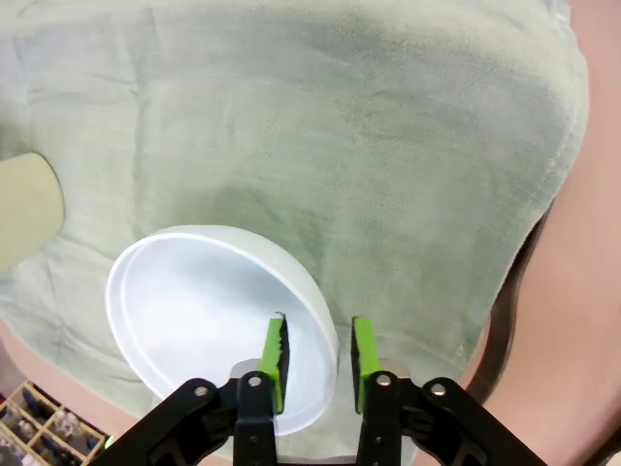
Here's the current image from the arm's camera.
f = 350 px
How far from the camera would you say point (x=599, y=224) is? Close to 13.7 centimeters.
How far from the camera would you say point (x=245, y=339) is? Close to 17.0 centimeters.
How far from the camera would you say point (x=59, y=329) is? Close to 25.5 centimeters.
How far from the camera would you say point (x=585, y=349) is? Close to 16.5 centimeters.
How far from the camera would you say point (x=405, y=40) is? Close to 12.0 centimeters.
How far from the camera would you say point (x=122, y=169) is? Close to 17.9 centimeters.
